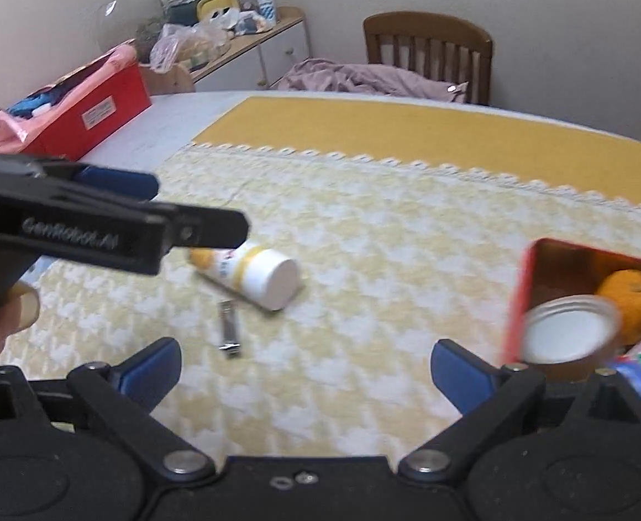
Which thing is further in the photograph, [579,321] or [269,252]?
[269,252]

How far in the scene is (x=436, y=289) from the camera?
0.331 meters

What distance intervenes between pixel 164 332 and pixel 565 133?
551 mm

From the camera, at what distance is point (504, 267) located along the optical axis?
0.336 m

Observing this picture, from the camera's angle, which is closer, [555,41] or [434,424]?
[434,424]

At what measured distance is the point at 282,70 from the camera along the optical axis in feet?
3.682

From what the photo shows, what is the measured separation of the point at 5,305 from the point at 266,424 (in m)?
0.181

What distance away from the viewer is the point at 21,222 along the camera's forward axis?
0.364ft

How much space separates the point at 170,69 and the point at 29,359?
2.156 feet

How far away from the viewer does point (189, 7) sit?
0.938m

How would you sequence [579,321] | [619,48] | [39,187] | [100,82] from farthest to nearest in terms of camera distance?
1. [619,48]
2. [100,82]
3. [579,321]
4. [39,187]

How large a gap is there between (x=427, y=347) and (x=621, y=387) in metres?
0.223

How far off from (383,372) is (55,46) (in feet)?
3.339

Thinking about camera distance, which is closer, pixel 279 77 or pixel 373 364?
pixel 373 364

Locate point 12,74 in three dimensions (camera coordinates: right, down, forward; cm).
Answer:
(-69.5, -41.7, 67.0)

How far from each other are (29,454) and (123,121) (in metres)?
0.840

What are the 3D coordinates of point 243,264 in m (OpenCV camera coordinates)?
(-0.061, 0.003, 0.322)

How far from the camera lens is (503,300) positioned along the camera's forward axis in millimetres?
310

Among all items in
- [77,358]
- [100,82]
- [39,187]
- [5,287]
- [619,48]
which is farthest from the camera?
[619,48]

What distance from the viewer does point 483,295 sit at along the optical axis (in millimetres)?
317

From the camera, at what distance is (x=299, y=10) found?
1160mm

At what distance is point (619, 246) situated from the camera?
0.326 m

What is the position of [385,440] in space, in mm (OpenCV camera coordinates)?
(42, 115, 245)
